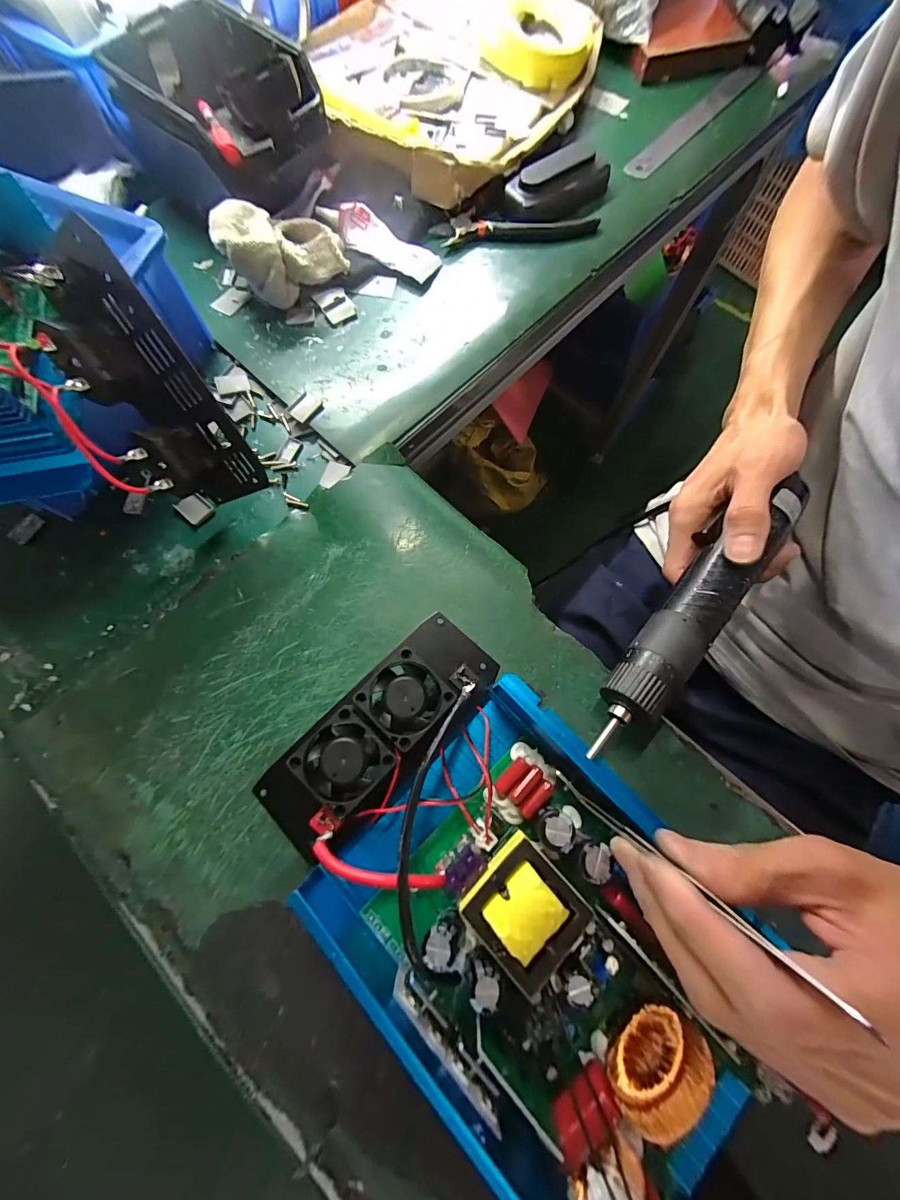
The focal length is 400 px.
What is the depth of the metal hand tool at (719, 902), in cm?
15.7
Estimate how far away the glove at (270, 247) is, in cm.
32.1
